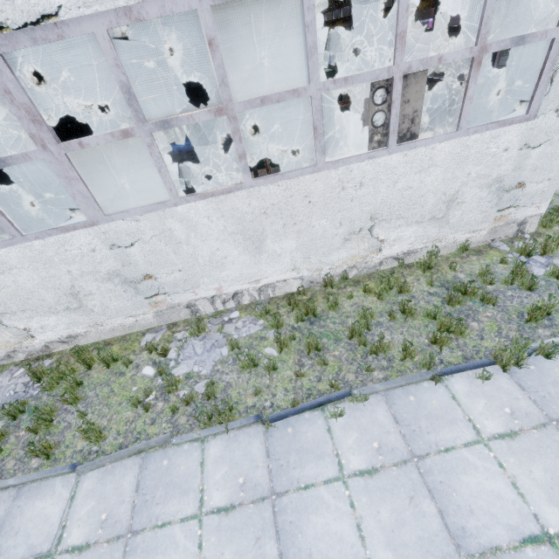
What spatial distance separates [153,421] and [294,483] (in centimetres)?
265

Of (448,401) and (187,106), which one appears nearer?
(448,401)

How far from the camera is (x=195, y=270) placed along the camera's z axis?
583cm

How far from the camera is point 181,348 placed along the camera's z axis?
580 centimetres

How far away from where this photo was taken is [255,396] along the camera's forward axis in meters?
4.89

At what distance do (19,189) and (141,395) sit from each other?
8.37 metres

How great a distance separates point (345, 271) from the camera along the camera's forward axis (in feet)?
21.5

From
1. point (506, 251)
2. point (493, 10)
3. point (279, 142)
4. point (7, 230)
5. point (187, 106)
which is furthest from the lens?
point (279, 142)

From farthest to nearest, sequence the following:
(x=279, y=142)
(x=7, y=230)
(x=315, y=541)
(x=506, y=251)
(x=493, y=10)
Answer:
(x=279, y=142), (x=506, y=251), (x=7, y=230), (x=493, y=10), (x=315, y=541)

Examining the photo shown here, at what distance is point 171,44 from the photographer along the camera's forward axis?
903 inches

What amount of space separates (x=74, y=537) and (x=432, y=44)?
45.0 feet

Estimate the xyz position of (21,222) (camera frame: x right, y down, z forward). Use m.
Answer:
(-8.84, -1.96, 9.58)

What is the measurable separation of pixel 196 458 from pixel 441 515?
133 inches

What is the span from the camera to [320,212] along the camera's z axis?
5.49 metres

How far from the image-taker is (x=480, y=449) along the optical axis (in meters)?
3.80

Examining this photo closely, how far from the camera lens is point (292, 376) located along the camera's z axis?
16.7 feet

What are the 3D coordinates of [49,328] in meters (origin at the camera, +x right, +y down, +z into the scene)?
(-5.06, 1.08, 6.14)

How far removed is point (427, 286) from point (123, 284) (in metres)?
6.45

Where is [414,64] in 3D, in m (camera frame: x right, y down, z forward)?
(2.04, -3.25, 4.22)

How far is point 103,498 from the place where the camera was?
4.14 meters

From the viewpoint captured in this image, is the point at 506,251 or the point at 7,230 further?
the point at 506,251

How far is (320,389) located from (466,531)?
2.39m

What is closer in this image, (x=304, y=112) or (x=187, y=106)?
(x=304, y=112)
